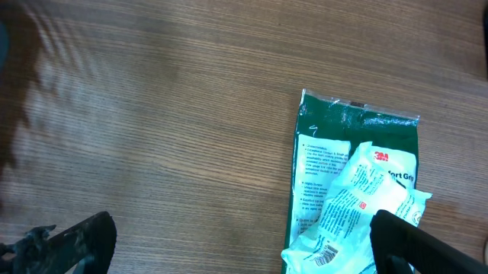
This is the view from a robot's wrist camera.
[INFO] gap fingertips the green packet at <339, 122> (centimeters): 19
